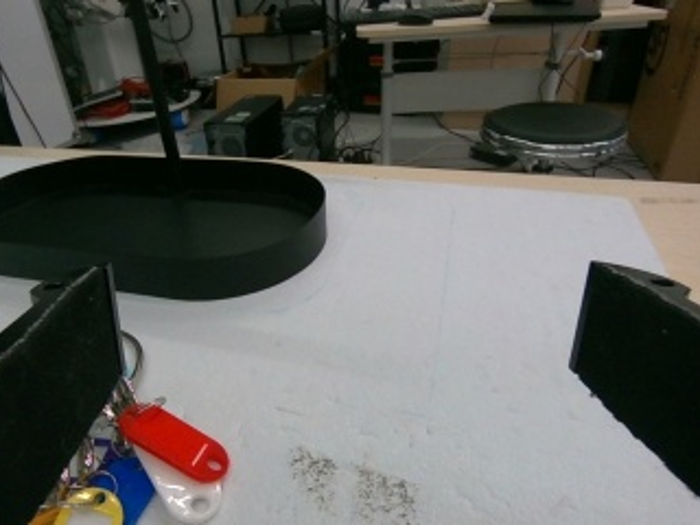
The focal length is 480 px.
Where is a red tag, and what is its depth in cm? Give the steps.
Position in the image: (154, 432)
Endpoints: (124, 412), (223, 471)
Size in the image = √((223 − 124)² + (471 − 412)²) = 115 px
True size ≈ 4.6 cm
Depth = focal length × true size / size in the image = 480 × 4.6 / 115 = 19.2 cm
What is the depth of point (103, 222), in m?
0.391
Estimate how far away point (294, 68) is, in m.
2.836
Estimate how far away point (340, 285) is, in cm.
29.4
